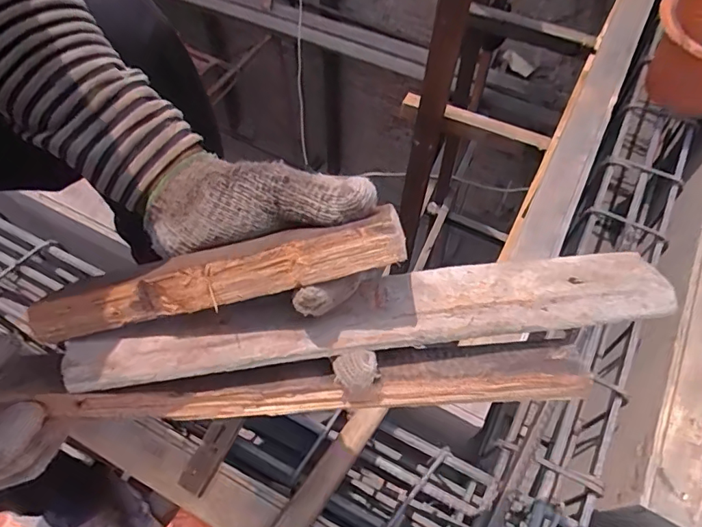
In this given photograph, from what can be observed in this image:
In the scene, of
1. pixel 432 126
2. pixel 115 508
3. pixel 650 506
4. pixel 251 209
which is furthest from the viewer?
pixel 432 126

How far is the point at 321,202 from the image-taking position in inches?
9.90

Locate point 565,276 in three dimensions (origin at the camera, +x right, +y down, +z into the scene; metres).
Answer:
(0.131, 0.008, 0.311)

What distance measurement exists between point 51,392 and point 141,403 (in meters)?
0.050

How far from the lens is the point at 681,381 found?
28.30 inches

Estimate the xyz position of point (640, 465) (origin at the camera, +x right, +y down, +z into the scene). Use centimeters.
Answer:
(39.4, 27.4, 68.9)

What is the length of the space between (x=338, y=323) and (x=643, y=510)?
60.1 centimetres

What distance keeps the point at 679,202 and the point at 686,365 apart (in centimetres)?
36.7

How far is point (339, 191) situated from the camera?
0.246 meters

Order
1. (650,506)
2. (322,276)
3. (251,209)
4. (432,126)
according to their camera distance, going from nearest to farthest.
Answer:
(322,276) → (251,209) → (650,506) → (432,126)

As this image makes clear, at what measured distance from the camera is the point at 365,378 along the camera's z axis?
27.0 centimetres

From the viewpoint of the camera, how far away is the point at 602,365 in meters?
0.930

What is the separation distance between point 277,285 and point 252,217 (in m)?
0.049

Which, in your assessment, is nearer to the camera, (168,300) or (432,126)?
(168,300)

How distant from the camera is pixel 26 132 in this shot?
0.314 m

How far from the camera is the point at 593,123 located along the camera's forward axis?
3.186 feet

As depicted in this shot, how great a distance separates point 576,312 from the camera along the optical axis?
0.969 feet

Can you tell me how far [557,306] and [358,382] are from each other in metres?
0.124

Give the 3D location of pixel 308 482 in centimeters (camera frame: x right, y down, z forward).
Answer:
(-5.2, 27.3, 63.0)

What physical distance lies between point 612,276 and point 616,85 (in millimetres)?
841

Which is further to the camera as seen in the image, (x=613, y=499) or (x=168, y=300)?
(x=613, y=499)

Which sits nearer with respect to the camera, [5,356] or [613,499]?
[5,356]

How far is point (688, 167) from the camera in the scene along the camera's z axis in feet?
3.186
